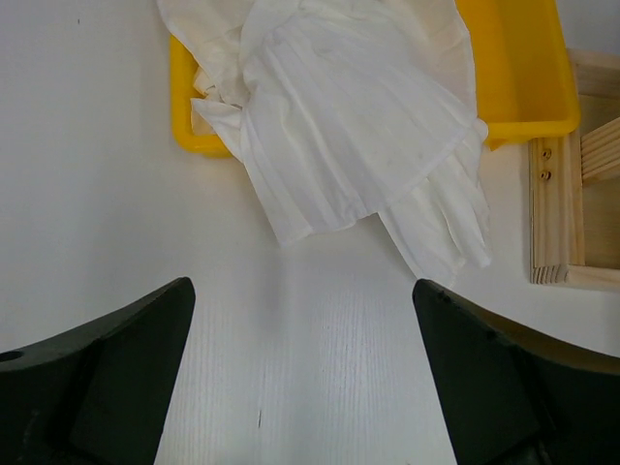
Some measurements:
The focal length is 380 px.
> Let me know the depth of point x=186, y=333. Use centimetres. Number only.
14.0
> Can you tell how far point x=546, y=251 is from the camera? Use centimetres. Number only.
36.2
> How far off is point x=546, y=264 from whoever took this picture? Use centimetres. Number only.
36.0
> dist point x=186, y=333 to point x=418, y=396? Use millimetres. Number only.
276
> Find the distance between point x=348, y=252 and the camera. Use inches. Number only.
14.2
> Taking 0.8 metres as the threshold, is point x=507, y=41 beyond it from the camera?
no
